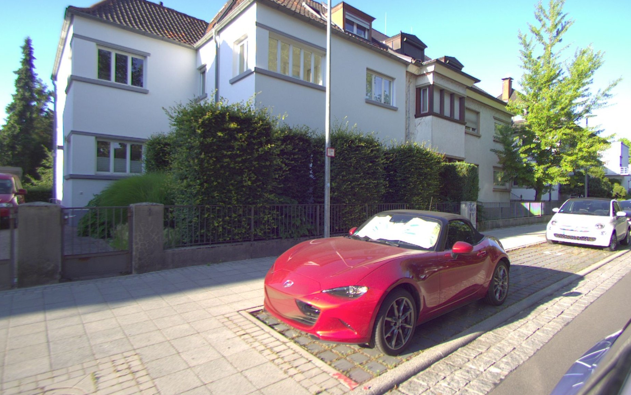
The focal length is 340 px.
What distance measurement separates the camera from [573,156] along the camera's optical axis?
1901 cm

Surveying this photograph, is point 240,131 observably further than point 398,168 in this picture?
No

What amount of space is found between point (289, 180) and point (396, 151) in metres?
4.20

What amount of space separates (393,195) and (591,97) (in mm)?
16497

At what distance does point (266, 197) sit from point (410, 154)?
5.77 m

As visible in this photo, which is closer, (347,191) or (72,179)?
(347,191)

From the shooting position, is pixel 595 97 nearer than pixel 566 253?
No

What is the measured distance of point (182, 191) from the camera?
22.4ft

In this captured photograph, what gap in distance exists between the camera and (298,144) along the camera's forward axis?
906 cm

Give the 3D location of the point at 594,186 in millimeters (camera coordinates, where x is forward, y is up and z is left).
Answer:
(28626, 912, -23257)

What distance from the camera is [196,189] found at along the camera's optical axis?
6393 mm

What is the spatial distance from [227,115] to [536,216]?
17.7 metres

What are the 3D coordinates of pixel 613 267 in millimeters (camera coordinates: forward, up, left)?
(7282, -1428, -6307)

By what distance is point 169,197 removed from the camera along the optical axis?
7.83 metres

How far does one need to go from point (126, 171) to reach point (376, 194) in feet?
29.8

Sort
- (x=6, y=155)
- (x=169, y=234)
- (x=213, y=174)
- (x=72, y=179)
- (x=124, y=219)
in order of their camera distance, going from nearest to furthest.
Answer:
(x=124, y=219) → (x=169, y=234) → (x=213, y=174) → (x=72, y=179) → (x=6, y=155)

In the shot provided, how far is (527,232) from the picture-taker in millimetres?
13005

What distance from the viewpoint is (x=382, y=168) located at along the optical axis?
9783 mm

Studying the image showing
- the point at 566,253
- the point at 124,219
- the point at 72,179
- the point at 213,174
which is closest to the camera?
the point at 124,219

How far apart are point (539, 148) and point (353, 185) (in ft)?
51.7

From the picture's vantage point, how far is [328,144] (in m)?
9.06

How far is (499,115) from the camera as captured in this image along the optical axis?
21713 millimetres

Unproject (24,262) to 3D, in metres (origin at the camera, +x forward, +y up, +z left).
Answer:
(4.70, -0.86, 4.02)
